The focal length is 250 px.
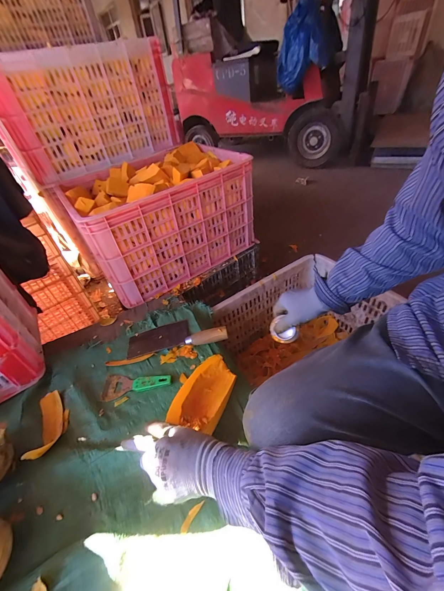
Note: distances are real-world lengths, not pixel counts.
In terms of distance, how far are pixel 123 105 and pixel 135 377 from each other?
80.7 centimetres

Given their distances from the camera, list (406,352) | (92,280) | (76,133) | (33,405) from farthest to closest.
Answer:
(92,280), (76,133), (33,405), (406,352)

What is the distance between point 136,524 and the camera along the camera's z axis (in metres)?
0.368

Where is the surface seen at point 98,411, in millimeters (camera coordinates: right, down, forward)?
(-244, 228, 498)

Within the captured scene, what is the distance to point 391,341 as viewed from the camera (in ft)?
1.197

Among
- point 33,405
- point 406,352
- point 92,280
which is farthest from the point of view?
point 92,280

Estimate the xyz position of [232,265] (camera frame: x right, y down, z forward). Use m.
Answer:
(0.039, -0.106, 0.902)

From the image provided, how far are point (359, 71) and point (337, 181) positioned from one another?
696 mm

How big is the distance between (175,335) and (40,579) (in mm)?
414

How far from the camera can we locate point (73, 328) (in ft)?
3.331

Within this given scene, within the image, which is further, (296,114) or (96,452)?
(296,114)

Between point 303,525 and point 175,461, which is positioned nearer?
point 303,525

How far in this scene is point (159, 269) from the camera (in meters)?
0.717

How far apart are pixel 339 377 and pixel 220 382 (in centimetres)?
24.3

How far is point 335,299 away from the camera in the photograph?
1.599 feet

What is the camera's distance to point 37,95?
646 millimetres

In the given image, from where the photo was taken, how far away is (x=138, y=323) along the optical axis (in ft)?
2.189

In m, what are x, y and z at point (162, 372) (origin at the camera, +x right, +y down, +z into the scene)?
(-0.129, 0.167, 0.548)

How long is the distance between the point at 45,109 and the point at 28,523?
903mm

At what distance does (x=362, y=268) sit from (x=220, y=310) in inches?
14.91

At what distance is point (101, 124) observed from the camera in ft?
2.524

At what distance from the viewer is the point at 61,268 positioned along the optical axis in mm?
883
